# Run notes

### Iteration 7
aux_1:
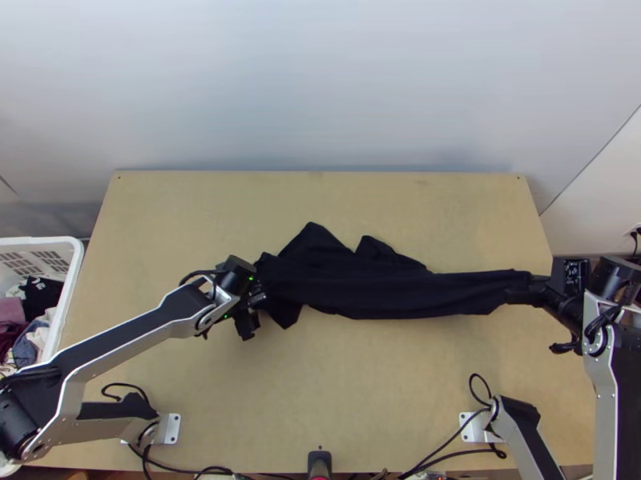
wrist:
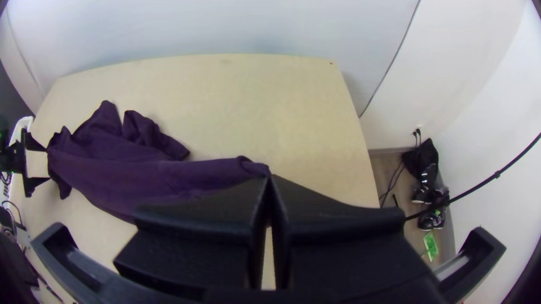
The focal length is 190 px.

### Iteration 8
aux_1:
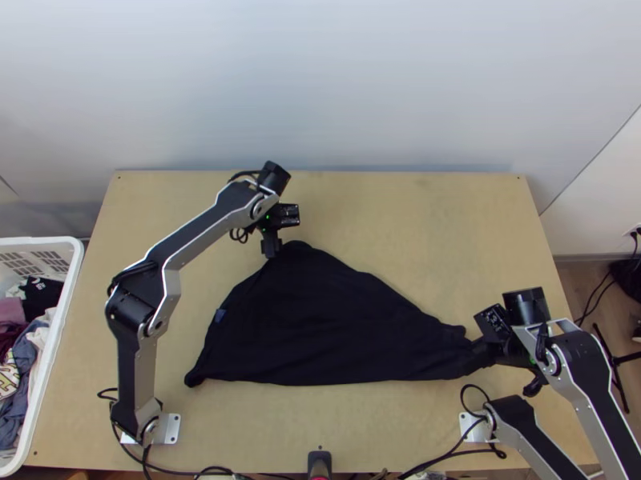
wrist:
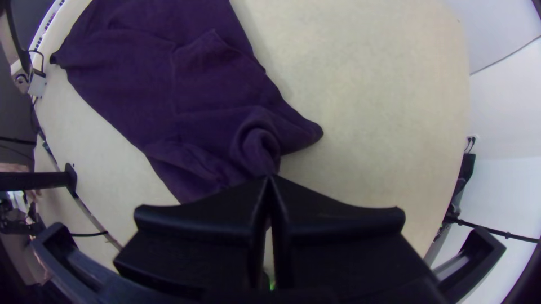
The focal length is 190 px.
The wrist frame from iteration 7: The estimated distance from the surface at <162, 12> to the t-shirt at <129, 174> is 44 centimeters.
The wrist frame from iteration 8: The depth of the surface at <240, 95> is 21 centimeters.
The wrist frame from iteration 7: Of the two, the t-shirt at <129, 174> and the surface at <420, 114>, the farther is the surface at <420, 114>.
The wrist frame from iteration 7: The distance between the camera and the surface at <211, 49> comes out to 55 centimeters.
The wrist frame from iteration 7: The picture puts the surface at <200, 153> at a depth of 33 centimeters.
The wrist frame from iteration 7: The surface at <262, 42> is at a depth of 55 centimeters.
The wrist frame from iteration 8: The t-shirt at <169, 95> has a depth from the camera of 21 centimeters.
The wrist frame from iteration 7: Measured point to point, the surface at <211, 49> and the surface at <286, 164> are 44 centimeters apart.
